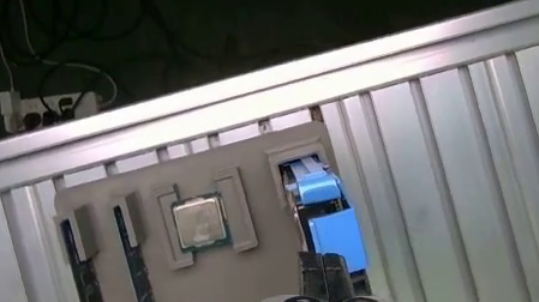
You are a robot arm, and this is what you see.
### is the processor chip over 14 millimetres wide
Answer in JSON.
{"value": true}

